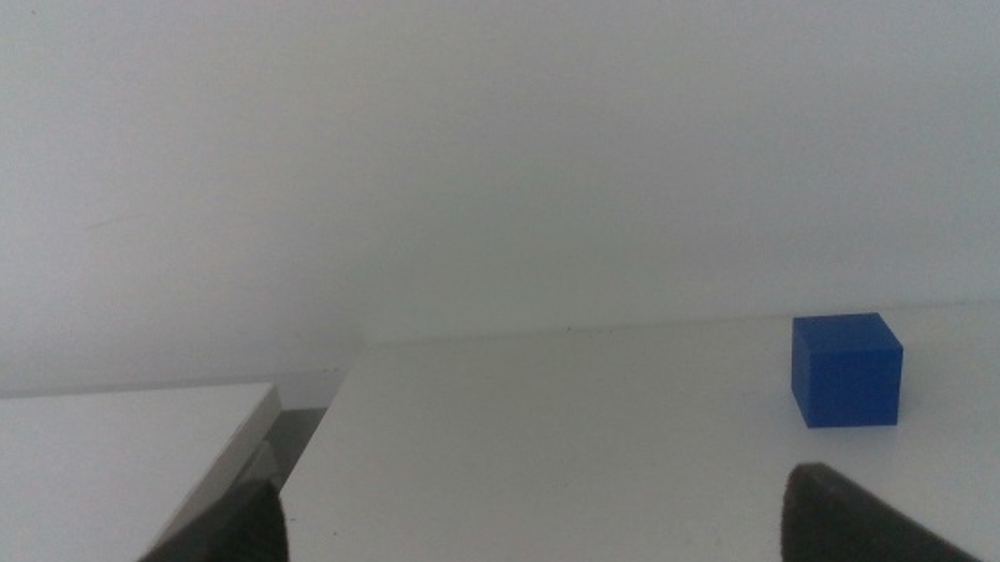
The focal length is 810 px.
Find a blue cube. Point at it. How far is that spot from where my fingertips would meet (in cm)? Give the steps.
Where the fingertips would meet: at (542, 522), depth ~ 11.9 cm
Blue cube: at (844, 347), depth ~ 46.7 cm
Ahead = object depth - fingertip depth = 46.7 - 11.9 = 34.8 cm
Right of the fingertips ~ 18.4 cm
Down from the fingertips ~ -1.7 cm
Straight-line distance = sqrt(ahead**2 + right**2 + down**2) = sqrt(34.8**2 + 18.4**2 + (-1.7)**2) = 39.4 cm
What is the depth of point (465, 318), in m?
0.652
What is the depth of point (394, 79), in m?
0.581
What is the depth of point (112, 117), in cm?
60.9
